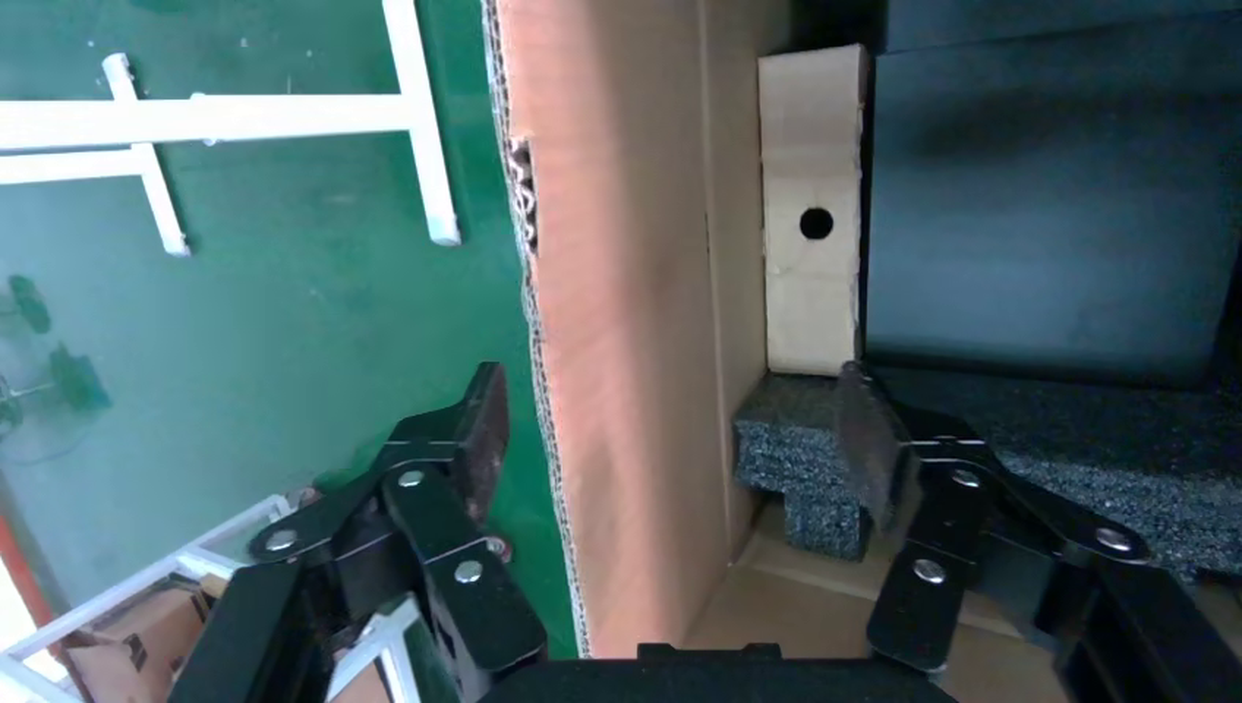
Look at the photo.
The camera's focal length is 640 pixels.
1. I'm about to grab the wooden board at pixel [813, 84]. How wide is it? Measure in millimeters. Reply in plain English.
I'd say 50 millimetres.
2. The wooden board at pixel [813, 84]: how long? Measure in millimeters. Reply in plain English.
around 176 millimetres
